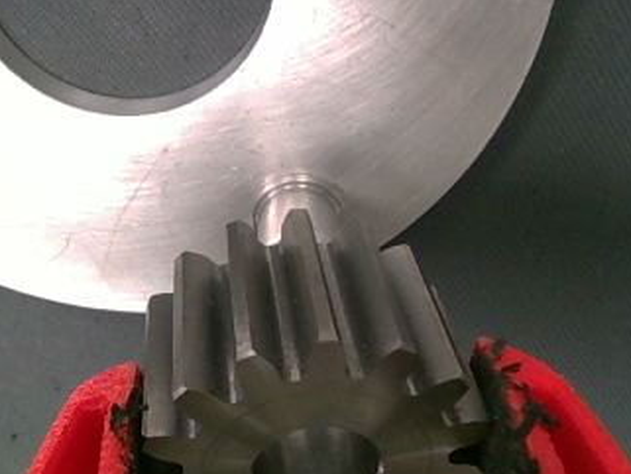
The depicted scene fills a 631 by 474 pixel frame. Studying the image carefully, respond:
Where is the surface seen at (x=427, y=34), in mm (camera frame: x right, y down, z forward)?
(18, -33, 122)

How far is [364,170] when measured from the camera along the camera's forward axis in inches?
5.28

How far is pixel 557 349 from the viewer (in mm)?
167

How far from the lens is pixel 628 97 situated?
13.6cm

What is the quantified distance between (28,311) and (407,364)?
101 millimetres

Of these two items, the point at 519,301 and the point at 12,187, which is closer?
the point at 12,187

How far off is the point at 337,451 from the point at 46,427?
10.5 cm

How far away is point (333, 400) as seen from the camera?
8.5cm

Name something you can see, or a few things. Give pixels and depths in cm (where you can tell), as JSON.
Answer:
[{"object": "bare short peg", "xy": [297, 195]}, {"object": "smaller gear", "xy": [301, 429]}, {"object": "round steel plate", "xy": [431, 6], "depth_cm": 11.9}]

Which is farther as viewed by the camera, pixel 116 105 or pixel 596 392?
pixel 596 392

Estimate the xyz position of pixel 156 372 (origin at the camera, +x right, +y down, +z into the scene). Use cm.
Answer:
(-1.9, 1.6, 8.9)

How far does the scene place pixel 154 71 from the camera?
128 mm

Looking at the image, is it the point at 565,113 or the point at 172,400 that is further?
the point at 565,113

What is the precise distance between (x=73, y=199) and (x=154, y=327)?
0.164 feet

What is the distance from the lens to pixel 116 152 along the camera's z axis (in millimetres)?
130

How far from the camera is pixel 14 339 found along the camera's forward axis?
16.0cm

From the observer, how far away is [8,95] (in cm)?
12.2

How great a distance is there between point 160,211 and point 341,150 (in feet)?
0.114
